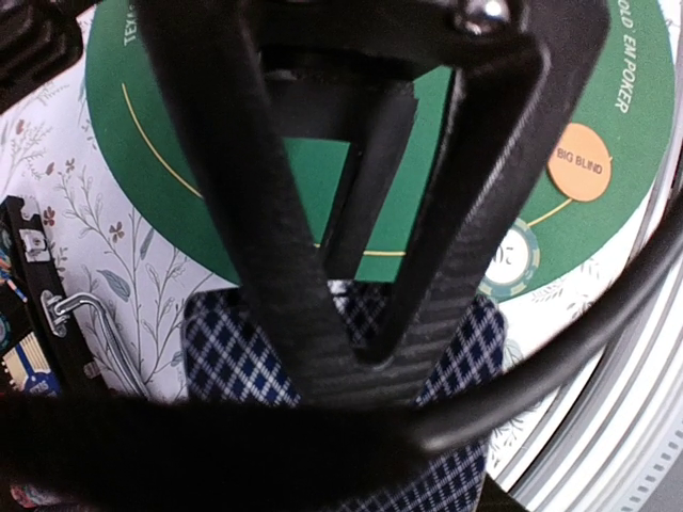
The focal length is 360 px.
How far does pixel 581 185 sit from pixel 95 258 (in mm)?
327

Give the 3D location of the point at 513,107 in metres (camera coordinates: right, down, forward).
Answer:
(0.023, -0.019, 0.041)

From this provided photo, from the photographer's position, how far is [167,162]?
0.212 meters

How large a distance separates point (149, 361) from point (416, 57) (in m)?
0.246

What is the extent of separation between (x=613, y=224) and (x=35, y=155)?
1.438 ft

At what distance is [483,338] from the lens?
0.219ft

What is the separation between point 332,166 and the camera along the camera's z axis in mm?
202

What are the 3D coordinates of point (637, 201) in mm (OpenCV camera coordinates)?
(198, -33, 183)

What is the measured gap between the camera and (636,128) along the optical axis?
0.182 m

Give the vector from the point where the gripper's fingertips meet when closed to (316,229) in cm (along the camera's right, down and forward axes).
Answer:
(-1.3, -6.4, 11.1)

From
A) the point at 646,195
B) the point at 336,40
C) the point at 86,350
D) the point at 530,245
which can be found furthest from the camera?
the point at 86,350

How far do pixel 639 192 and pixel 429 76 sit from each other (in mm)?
161

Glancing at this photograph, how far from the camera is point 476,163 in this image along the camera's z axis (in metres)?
0.045

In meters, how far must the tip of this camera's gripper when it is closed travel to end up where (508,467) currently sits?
0.194

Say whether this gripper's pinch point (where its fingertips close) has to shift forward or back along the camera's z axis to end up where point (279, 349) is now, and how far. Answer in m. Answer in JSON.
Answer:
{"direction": "back", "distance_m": 0.048}

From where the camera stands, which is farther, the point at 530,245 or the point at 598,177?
the point at 598,177

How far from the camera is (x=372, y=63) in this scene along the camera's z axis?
0.089 meters

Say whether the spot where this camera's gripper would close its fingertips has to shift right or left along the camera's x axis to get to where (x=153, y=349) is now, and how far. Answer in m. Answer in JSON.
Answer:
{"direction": "left", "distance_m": 0.126}

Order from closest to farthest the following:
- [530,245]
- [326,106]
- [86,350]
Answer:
[326,106] → [530,245] → [86,350]

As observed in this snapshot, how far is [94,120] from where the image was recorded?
0.218m

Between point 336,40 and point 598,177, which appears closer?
point 336,40

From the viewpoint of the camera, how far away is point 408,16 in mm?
36

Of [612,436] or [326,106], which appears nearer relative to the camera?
[326,106]

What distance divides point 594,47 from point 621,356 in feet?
0.811

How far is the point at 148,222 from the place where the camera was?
0.704 ft

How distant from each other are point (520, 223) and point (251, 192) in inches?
6.22

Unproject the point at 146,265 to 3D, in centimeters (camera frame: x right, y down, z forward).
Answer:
(-12.6, 0.9, 21.7)
